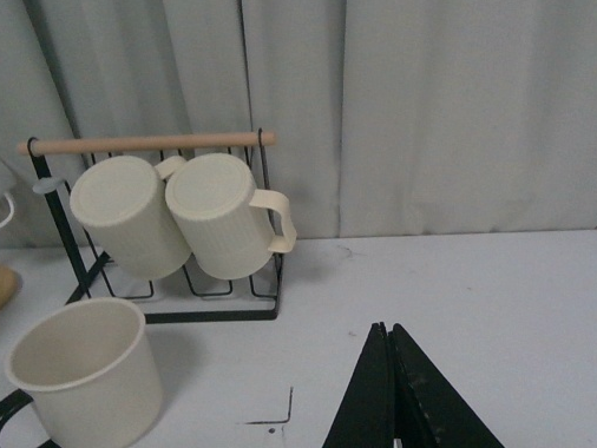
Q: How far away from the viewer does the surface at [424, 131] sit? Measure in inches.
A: It's 20 inches away.
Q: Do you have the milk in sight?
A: Nope
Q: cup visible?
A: Yep
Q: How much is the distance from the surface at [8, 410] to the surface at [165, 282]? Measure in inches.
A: Approximately 9 inches.
